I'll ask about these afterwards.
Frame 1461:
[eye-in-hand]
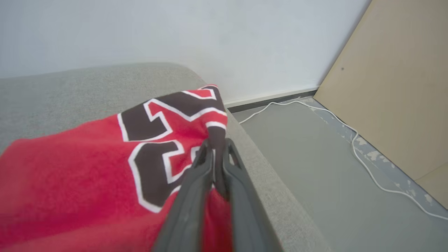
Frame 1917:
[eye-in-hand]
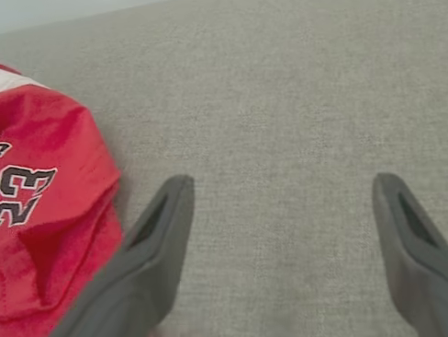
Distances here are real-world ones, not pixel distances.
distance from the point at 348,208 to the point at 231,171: 0.060 m
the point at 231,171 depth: 0.216 m
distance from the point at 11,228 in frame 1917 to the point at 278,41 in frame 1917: 0.175 m
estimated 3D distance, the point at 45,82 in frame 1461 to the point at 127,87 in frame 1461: 0.089 m
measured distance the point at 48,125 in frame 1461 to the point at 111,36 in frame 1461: 0.270 m
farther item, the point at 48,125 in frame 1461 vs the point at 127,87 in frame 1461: the point at 127,87 in frame 1461
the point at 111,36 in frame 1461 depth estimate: 0.349 m
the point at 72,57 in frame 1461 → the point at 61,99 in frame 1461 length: 0.187 m
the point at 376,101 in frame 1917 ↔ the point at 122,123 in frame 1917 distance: 0.143 m
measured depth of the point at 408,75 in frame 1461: 0.486 m
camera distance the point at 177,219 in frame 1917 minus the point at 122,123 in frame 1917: -0.172 m
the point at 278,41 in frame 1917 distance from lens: 0.278 m
